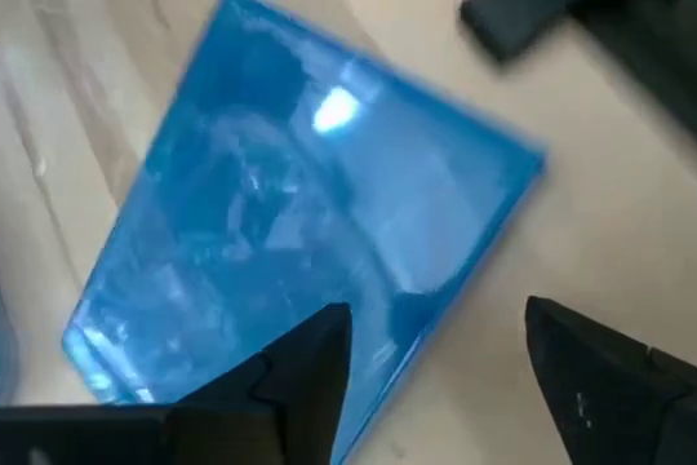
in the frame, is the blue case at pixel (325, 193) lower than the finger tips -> no
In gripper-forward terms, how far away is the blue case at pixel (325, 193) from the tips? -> ~40mm
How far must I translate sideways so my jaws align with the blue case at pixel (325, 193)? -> 34mm to the left
